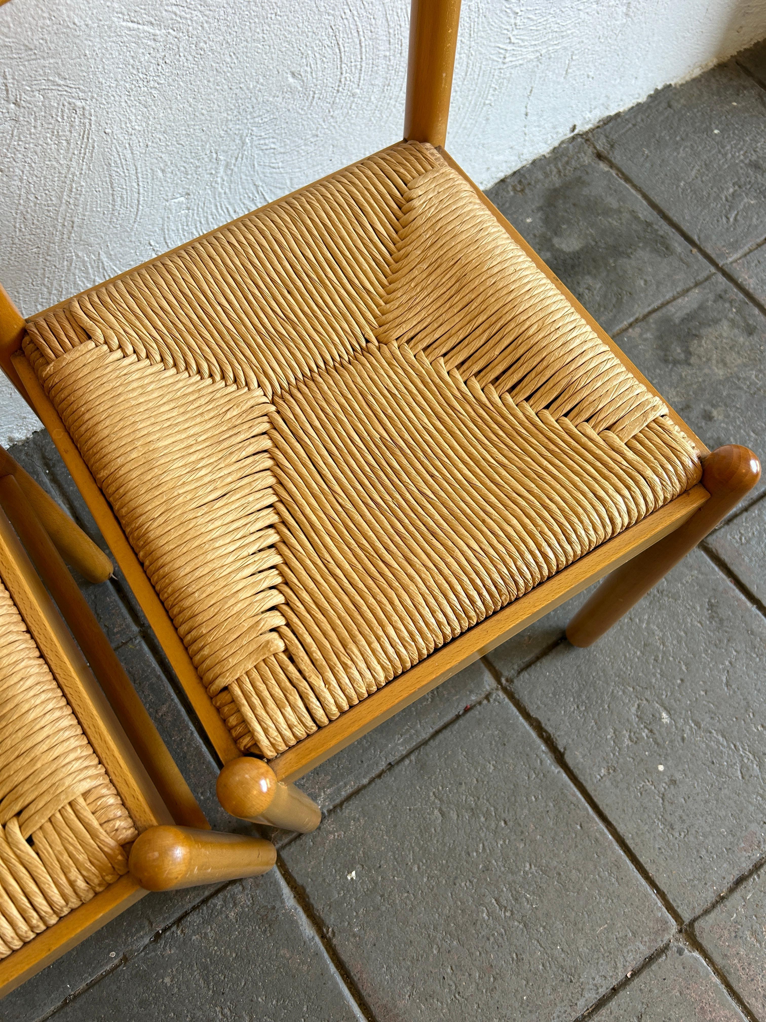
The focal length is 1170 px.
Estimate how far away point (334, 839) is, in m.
1.176
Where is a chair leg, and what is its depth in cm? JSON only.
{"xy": [671, 549], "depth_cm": 97.4}
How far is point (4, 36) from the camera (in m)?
0.966
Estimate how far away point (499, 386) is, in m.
0.926
